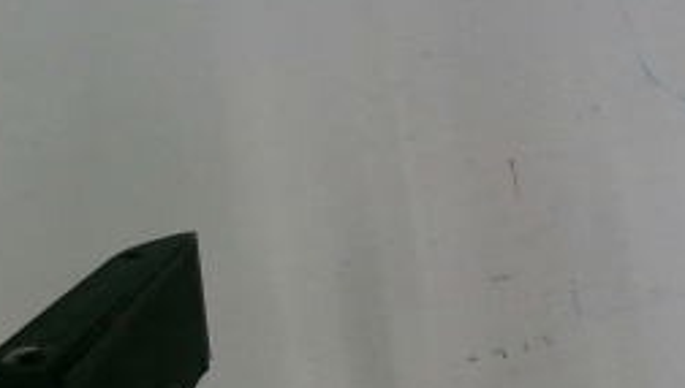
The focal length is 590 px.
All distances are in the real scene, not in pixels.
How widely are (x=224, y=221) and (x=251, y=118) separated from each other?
40 millimetres

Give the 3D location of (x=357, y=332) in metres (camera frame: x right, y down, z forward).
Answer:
(0.006, 0.050, 0.211)

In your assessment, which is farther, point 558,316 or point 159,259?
point 558,316

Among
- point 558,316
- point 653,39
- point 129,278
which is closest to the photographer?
point 129,278

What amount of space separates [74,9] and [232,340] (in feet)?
0.445

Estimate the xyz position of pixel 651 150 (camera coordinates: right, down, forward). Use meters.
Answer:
(0.124, -0.018, 0.227)

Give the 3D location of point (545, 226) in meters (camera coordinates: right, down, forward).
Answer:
(0.078, 0.013, 0.220)

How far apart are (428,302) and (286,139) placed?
0.262ft

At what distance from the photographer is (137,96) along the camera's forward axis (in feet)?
0.744

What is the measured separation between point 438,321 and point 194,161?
107mm

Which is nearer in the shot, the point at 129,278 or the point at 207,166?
the point at 129,278

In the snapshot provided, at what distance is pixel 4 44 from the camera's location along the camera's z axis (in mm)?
230

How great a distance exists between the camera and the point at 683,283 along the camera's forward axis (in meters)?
0.216

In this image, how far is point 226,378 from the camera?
207 mm

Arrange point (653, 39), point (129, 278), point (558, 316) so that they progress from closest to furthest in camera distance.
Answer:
point (129, 278) → point (558, 316) → point (653, 39)

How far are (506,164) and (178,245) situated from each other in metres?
0.159

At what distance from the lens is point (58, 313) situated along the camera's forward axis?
7.5 cm

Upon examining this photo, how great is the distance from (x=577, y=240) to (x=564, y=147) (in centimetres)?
3.7

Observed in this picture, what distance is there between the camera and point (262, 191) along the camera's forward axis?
22.1 cm

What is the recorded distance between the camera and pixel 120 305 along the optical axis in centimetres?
7.7

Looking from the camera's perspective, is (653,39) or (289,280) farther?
(653,39)

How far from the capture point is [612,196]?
0.223 metres

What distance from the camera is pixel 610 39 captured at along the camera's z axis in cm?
23.6
